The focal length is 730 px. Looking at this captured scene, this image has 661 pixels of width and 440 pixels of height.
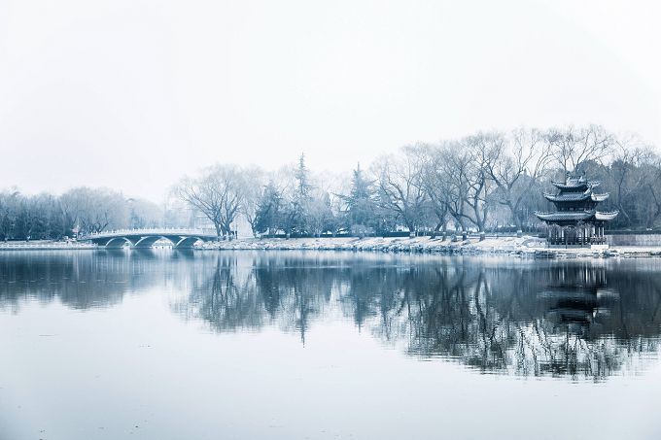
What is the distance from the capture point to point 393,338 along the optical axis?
1944 cm

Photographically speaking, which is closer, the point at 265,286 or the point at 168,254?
the point at 265,286

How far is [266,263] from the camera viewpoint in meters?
55.9

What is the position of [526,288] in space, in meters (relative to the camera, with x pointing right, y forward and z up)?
(8.24, 30.77, -2.90)

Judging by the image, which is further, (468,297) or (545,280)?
(545,280)

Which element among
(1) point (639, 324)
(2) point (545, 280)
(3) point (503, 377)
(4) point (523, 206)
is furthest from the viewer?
(4) point (523, 206)

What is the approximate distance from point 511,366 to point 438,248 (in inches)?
2176

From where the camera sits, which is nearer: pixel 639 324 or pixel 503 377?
pixel 503 377

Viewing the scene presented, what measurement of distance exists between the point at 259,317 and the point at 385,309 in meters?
4.44

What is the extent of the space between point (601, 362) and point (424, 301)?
1164 cm

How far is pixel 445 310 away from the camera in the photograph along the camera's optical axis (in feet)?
80.8

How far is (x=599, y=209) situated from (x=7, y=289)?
168 feet

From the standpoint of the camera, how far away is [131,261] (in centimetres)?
6247

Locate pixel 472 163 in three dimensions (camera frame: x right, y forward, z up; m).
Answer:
(13.70, 70.38, 5.43)

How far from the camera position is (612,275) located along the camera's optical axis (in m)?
37.2

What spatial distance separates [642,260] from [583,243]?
10911mm

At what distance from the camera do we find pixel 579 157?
6994 centimetres

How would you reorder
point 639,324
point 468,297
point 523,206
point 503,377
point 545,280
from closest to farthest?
point 503,377 < point 639,324 < point 468,297 < point 545,280 < point 523,206

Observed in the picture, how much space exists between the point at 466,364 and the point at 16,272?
129 feet

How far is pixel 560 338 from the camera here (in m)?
18.7

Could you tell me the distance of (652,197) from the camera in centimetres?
6756

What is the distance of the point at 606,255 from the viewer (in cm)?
5491

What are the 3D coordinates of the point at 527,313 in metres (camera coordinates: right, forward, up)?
(6.28, 23.33, -2.98)
